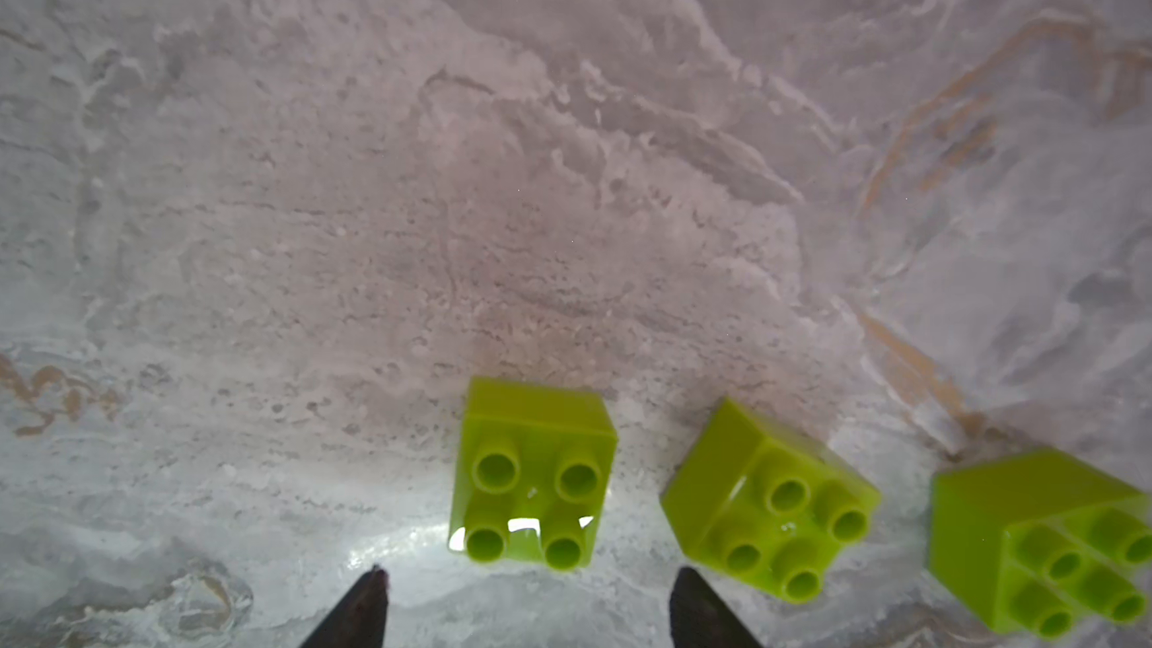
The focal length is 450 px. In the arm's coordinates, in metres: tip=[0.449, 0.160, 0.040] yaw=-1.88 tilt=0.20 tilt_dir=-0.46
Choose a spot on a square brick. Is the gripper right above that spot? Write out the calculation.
Square brick: pixel (532, 472)
Spot straight below the gripper: (522, 521)
Error right in the picture ≈ 0.001 m
Error up in the picture ≈ 0.027 m
Picture right, in the arm's axes = (cos(yaw), sin(yaw)) = (cos(-1.88), sin(-1.88)) = (-0.304, -0.953)
Picture up, in the arm's axes = (-sin(yaw), cos(yaw)) = (0.953, -0.304)
Move = error right × picture right + error up × picture up = 0.001 × (-0.304, -0.953) + 0.027 × (0.953, -0.304) = (0.025, -0.009) m
Target = tip + move = (0.449, 0.160) + (0.025, -0.009) = (0.474, 0.151) m
Distance to move = √(0.025² + (-0.009)²) = 0.027 m
Lined up (within 0.02 m)? 0.027 ≥ 0.02, so no
